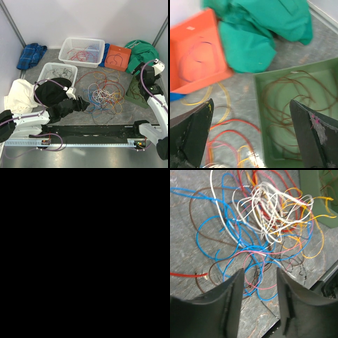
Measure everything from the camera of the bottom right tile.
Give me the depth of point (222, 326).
6.4 cm.
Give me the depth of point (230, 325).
8.0 cm.
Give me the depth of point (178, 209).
19.9 cm.
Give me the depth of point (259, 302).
24.6 cm.
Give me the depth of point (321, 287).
36.5 cm.
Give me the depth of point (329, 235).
45.2 cm.
